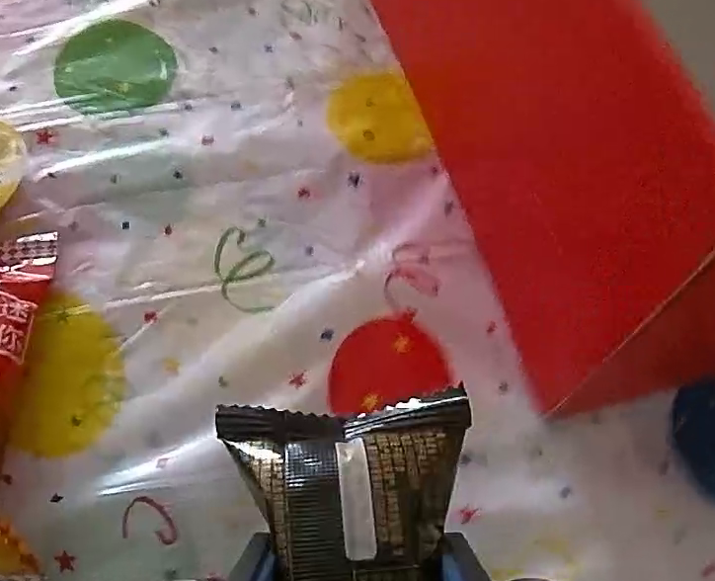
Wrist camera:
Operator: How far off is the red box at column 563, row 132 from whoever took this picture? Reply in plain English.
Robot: The depth of the red box at column 563, row 132 is 6.9 inches.
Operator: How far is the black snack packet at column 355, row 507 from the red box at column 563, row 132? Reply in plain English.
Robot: The segment joining the black snack packet at column 355, row 507 and the red box at column 563, row 132 has a length of 4.1 inches.
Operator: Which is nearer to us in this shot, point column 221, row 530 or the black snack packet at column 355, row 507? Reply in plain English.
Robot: In this photo, of point column 221, row 530 and the black snack packet at column 355, row 507, the one closer to the camera is the black snack packet at column 355, row 507.
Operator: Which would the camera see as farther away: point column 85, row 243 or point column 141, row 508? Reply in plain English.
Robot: Between point column 141, row 508 and point column 85, row 243, the one that lies farther from the camera is point column 85, row 243.
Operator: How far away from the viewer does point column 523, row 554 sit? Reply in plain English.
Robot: From the look of it, point column 523, row 554 is 7.4 inches from the camera.
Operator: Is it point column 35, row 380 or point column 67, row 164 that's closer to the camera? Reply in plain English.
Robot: Of point column 35, row 380 and point column 67, row 164, the lower depth value goes to point column 35, row 380.
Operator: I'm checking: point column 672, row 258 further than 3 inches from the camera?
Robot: Yes.
